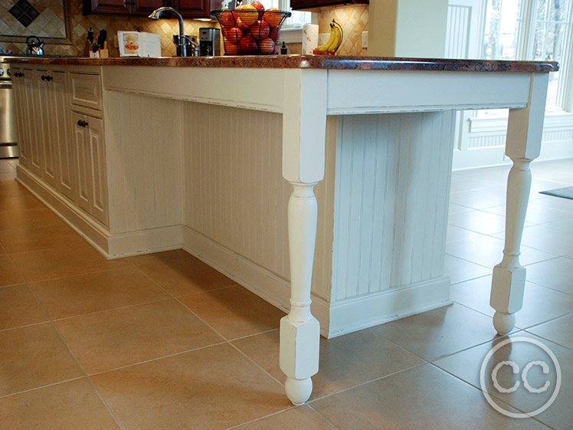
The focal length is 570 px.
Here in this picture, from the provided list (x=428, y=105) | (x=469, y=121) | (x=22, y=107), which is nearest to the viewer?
(x=428, y=105)

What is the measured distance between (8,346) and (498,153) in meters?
5.64

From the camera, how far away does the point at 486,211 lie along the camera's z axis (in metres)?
4.17

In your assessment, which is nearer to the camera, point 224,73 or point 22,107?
point 224,73

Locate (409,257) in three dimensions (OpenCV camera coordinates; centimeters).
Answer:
(49, 17, 229)

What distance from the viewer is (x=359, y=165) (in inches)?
81.0

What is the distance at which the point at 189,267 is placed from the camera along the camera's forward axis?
284 centimetres

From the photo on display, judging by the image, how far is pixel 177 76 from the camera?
79.6 inches

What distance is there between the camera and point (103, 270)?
2756 mm

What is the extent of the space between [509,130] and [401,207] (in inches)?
18.8

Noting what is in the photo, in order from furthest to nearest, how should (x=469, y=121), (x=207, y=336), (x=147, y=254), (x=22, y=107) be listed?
(x=469, y=121), (x=22, y=107), (x=147, y=254), (x=207, y=336)

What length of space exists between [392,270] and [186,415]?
1.02 meters

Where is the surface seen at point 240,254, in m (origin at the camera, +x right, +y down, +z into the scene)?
(-0.21, 0.18, 2.64)

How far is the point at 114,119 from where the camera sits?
2873mm

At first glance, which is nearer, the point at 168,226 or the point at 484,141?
the point at 168,226

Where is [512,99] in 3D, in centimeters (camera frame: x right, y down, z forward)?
(74, -38, 189)

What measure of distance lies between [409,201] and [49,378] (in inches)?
55.6

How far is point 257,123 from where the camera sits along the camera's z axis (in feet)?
7.70

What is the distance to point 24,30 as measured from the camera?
590cm

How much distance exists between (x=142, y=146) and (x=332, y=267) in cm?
138

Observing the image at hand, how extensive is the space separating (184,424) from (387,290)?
39.4 inches

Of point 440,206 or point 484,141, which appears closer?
point 440,206

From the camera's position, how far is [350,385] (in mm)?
1780
